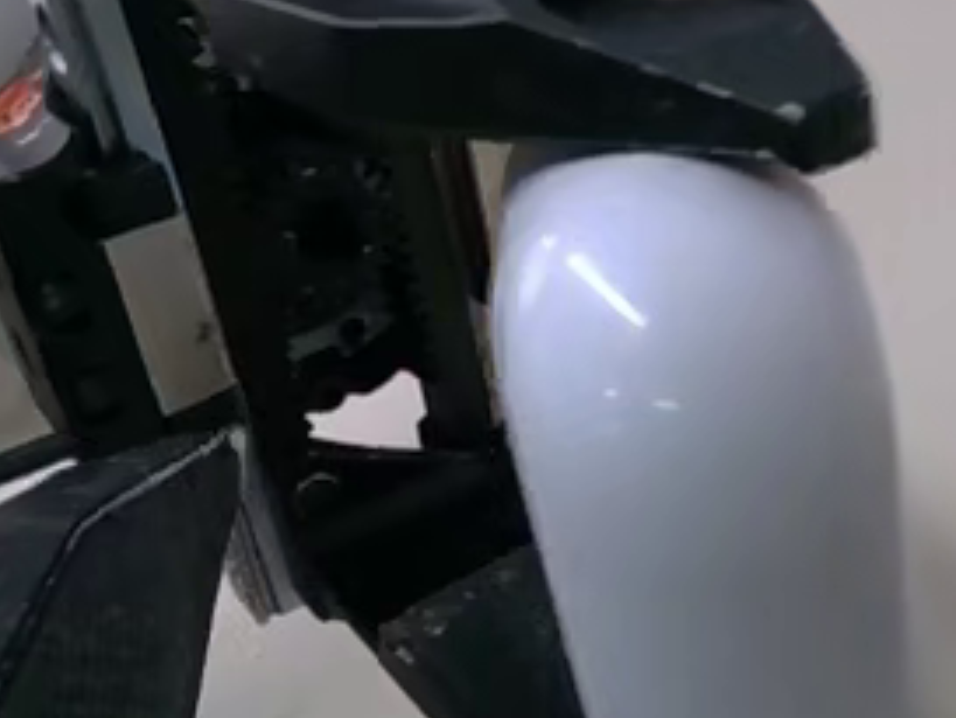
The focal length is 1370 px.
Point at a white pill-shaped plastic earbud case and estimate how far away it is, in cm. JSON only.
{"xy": [691, 373], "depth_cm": 6.7}
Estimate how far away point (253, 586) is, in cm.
16.5
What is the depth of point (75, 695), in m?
0.071
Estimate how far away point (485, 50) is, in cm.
7.8
